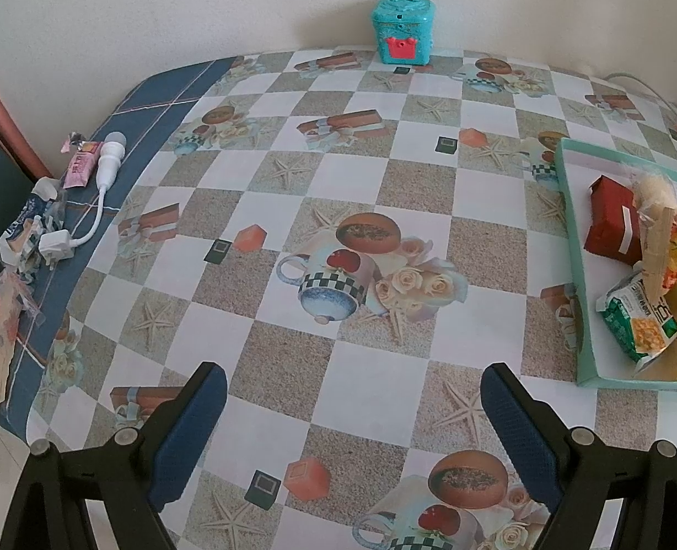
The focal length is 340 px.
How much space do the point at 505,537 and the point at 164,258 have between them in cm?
36.7

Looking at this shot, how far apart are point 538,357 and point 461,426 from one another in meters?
0.073

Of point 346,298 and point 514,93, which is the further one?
point 514,93

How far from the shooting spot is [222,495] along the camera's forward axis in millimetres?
190

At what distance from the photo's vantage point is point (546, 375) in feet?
0.642

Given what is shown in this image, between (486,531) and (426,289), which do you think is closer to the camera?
(486,531)

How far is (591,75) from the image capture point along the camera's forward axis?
352 mm

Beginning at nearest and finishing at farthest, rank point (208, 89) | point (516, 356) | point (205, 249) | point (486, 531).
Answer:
point (486, 531), point (516, 356), point (205, 249), point (208, 89)

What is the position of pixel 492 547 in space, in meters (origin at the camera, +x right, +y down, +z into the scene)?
(0.095, 0.174, 0.146)

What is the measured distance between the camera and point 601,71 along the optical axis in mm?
336

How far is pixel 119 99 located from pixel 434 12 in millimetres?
767

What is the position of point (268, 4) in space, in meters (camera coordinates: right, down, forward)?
(-0.121, -0.445, 0.418)

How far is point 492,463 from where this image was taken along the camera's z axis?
0.176 metres

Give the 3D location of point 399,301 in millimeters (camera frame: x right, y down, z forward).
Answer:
(44, 19, 242)

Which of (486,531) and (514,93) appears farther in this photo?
(514,93)

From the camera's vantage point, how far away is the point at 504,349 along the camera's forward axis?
0.692 feet

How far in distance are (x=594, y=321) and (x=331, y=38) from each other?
53.7 centimetres

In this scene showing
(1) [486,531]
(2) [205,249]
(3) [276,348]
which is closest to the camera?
(1) [486,531]

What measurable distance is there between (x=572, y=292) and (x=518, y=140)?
0.179 m

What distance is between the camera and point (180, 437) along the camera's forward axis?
73mm

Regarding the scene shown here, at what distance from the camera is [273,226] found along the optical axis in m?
0.296

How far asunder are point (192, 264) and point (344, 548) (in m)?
0.262

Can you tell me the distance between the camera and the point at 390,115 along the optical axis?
34.7cm
